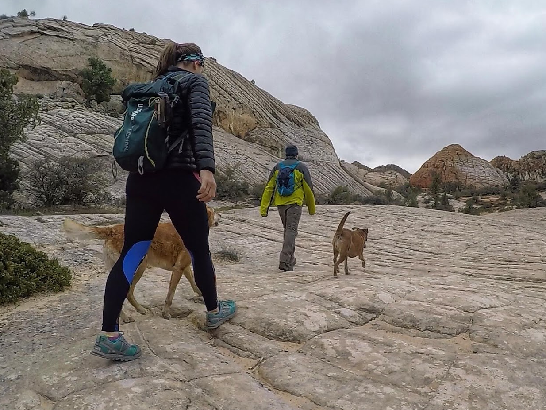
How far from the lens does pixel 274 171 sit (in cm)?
685

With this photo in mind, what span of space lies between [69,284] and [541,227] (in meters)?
15.3

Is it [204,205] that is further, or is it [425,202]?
[425,202]

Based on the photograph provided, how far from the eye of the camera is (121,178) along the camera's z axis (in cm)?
1932

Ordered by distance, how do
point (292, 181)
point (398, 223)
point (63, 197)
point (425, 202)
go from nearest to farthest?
point (292, 181) → point (398, 223) → point (63, 197) → point (425, 202)

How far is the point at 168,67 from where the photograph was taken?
3.11 meters

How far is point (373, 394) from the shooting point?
7.96ft

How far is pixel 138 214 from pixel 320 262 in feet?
17.2

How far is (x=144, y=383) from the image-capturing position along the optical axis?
2485 millimetres

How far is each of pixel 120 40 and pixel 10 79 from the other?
86.5ft

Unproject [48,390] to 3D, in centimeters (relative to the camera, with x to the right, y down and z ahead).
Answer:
(-131, 109, 249)

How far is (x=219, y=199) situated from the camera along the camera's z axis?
19.8 metres

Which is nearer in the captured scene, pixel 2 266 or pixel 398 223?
pixel 2 266

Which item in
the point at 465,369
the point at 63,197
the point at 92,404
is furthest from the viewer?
the point at 63,197

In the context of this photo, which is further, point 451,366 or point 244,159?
point 244,159

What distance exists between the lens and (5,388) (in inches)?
101

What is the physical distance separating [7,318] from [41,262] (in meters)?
1.13

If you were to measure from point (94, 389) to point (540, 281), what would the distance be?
5758 mm

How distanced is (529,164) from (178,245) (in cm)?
6196

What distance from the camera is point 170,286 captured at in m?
3.93

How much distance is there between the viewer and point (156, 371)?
2664 mm

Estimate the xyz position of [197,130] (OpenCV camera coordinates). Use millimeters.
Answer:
(-477, -473, 2721)

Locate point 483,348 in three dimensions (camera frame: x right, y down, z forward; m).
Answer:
(1.58, 1.08, 3.03)
